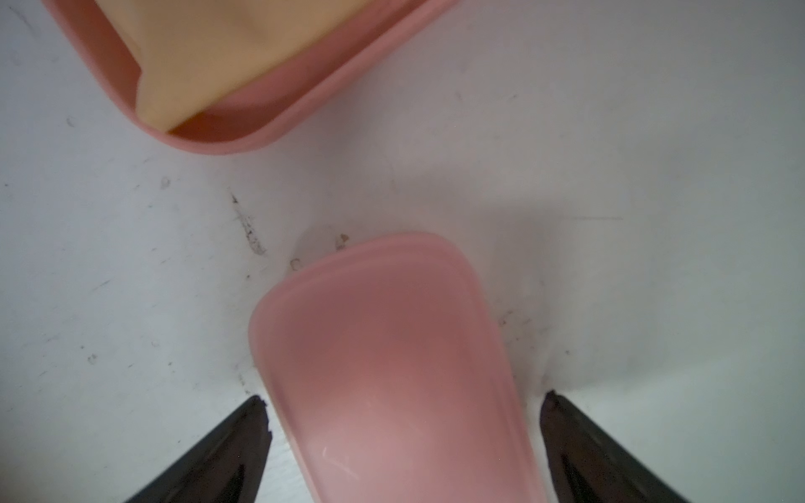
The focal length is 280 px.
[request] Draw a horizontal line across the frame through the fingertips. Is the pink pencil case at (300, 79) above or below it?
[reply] Above.
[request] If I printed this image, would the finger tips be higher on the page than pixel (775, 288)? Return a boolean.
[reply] False.
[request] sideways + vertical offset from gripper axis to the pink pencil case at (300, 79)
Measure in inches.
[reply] Left: 1.2 inches, up: 3.6 inches.
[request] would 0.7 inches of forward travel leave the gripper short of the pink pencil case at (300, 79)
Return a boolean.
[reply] True
